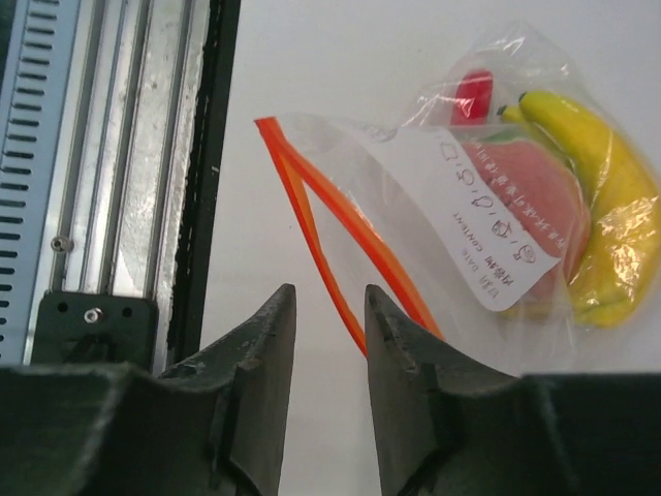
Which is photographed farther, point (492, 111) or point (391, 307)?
point (492, 111)

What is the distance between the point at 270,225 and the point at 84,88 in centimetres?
16.1

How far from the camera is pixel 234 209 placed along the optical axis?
28.9 cm

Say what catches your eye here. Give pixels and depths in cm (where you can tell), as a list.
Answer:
- yellow banana [609,217]: 26.2 cm
- white label [485,207]: 21.8 cm
- strip [302,200]

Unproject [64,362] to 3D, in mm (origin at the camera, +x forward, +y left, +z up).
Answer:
(263, 178, -75)

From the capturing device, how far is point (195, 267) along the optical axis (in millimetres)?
283

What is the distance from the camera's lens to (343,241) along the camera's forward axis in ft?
0.974

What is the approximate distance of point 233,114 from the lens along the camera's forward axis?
295 mm

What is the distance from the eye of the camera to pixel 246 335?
0.097 meters

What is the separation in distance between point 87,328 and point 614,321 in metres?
0.359

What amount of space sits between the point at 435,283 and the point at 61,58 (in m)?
0.312

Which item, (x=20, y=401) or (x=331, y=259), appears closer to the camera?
(x=20, y=401)

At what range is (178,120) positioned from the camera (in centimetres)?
28.9

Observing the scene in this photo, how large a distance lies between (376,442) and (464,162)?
16.5cm

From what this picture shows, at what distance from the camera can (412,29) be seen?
32.2 cm

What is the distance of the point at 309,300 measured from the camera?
0.951 feet

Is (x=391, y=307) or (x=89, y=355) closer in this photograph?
(x=391, y=307)

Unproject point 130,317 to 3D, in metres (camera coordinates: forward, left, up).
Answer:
(0.272, 0.138, -0.047)
